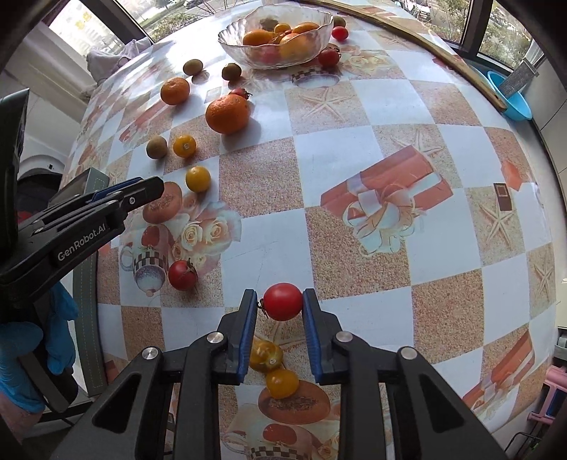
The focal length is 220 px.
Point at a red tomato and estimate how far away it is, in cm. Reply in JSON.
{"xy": [282, 302], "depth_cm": 11.1}
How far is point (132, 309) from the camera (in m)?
0.17
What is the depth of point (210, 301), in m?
0.15
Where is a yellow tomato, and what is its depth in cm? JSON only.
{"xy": [197, 178], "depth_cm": 15.9}
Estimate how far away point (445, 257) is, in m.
0.12
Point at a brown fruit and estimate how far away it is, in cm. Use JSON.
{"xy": [156, 149], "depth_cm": 17.9}
